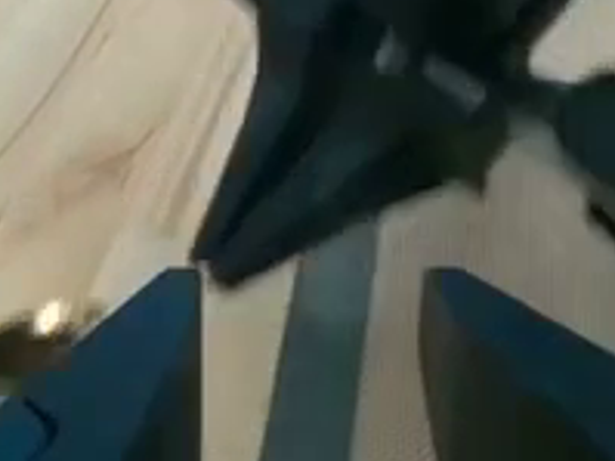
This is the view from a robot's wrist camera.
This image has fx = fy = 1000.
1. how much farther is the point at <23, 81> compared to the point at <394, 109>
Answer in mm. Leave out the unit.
151
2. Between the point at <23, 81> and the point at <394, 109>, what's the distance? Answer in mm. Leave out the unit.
210
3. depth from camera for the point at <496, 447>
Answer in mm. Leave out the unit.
87
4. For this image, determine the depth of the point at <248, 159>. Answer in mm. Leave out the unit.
275
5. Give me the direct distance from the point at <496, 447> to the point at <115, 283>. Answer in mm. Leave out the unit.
274
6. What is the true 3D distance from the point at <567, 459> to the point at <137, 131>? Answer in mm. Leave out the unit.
339
